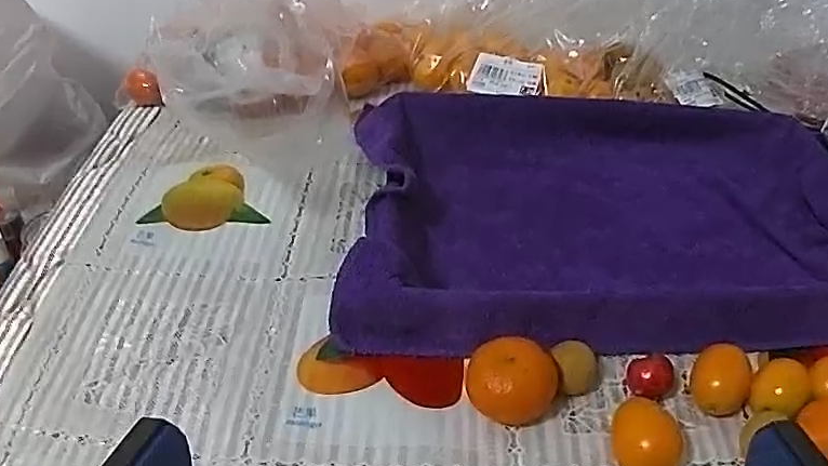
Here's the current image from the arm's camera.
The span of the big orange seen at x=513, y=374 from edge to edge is 4.3 cm.
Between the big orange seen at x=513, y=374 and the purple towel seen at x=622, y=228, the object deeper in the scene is the purple towel.
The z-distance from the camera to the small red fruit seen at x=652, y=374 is 31.2 cm.
